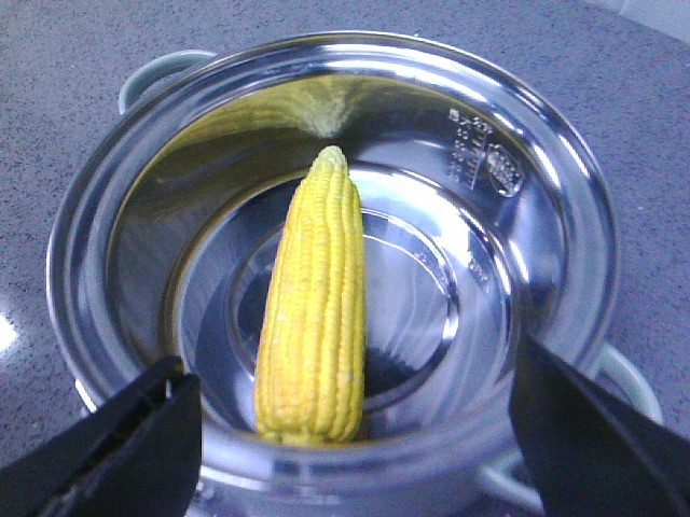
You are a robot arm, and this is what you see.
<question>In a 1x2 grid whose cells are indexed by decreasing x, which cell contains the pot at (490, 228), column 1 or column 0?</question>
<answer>Column 0</answer>
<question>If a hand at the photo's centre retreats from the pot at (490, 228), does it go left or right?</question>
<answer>Left</answer>
